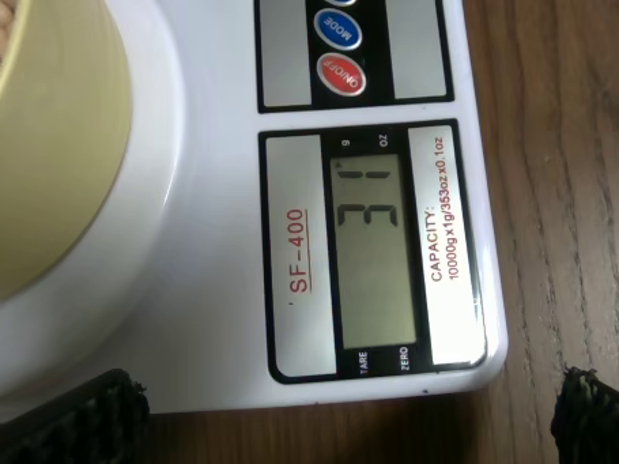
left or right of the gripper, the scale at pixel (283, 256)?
left
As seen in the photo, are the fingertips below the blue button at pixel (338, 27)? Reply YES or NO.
YES
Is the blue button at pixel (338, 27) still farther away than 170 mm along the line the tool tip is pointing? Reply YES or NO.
NO
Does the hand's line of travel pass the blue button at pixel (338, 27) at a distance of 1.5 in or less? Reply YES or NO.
NO
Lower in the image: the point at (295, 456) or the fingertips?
the point at (295, 456)
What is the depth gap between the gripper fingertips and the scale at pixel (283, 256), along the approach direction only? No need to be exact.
3 cm
